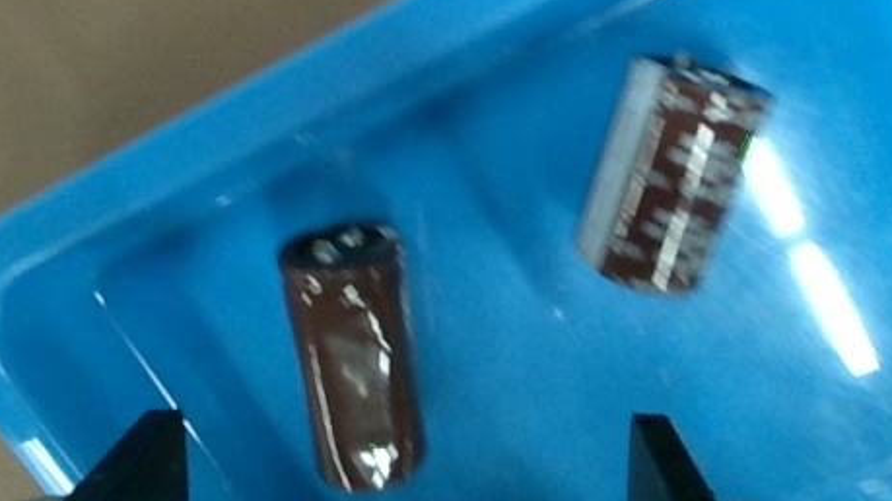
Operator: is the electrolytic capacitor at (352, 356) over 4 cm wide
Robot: no
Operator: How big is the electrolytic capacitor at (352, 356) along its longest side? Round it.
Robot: 7 cm
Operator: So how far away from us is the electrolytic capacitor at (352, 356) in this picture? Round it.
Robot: 17 cm
